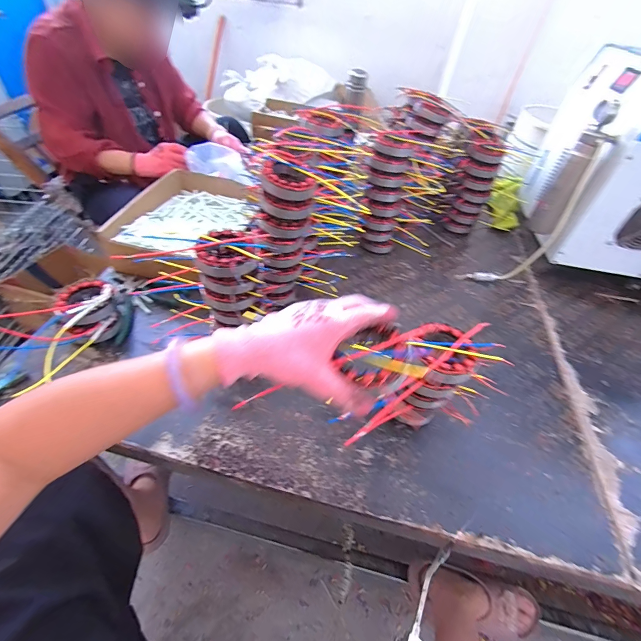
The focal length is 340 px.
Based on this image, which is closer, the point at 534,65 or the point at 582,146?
the point at 582,146

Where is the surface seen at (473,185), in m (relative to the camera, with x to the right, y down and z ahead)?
(0.382, -0.337, 0.840)

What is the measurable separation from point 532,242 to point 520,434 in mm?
596

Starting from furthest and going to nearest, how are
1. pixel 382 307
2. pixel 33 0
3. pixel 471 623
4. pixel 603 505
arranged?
1. pixel 33 0
2. pixel 471 623
3. pixel 603 505
4. pixel 382 307

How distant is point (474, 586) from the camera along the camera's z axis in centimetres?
63.8

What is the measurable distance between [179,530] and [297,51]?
2110 millimetres

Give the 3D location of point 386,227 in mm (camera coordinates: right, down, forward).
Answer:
(156, -220, 793)

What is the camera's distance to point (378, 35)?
164.4cm

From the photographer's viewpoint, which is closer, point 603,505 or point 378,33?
point 603,505

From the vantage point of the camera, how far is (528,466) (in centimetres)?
49.6

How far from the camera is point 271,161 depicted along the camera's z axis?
1.672 feet

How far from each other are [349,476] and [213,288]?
325 millimetres

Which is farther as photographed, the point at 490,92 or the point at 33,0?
the point at 33,0

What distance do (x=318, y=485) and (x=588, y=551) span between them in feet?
1.140

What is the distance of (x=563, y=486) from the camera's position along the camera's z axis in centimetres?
47.5

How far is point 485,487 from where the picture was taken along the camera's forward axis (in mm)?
467

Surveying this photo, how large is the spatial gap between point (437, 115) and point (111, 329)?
0.816 m

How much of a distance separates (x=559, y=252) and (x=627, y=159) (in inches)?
7.96

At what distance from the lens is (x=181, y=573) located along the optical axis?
0.805 meters

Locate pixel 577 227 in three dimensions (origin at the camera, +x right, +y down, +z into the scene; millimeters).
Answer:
(560, -202, 734)

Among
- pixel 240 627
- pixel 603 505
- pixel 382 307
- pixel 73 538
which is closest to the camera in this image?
pixel 382 307

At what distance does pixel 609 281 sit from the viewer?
2.779 ft

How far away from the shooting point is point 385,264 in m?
0.812
